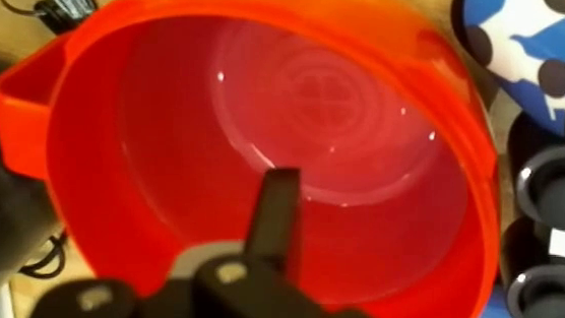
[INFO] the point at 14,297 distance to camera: 43.1cm.
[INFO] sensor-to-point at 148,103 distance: 26.3cm.
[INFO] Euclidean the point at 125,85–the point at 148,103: 1.7cm.
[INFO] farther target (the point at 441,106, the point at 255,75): The point at 255,75.
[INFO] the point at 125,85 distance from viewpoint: 24.7cm.
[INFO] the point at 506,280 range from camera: 24.4cm.
